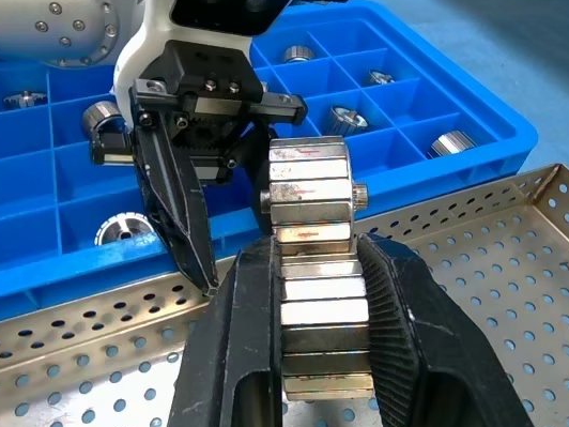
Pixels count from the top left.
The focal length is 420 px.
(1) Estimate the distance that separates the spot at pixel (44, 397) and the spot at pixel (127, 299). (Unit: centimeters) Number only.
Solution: 5.8
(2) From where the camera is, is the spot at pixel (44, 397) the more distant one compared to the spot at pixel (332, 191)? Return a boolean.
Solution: True
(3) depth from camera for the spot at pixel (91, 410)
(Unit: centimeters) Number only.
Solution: 19.1
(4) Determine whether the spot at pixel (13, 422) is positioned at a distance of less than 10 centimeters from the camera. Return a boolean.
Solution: False
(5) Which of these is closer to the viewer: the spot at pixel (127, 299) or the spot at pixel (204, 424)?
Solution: spot at pixel (204, 424)
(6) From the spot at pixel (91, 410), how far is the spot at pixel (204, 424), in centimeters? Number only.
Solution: 17.1
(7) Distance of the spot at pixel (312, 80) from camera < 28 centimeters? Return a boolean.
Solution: False
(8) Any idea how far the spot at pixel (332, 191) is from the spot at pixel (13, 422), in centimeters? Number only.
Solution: 18.8
